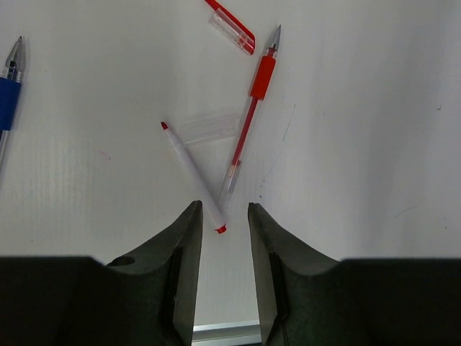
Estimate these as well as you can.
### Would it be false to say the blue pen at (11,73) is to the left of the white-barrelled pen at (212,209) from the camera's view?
no

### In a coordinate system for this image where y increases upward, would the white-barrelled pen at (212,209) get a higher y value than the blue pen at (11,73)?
no

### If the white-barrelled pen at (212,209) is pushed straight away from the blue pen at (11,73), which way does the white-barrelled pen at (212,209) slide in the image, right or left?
right

